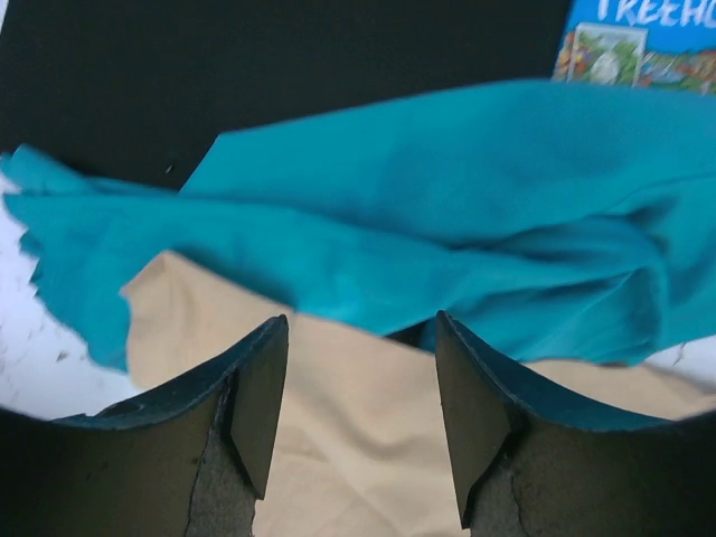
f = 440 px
(1) Drag the picture book @ 650,44 horizontally toward the nearest side edge of the frame. Which of its sides is at the back, left or right?
Solution: left
(2) To drag the picture book @ 650,44 toward the centre of the photo, which way should it be pulled, left or right?
Solution: left
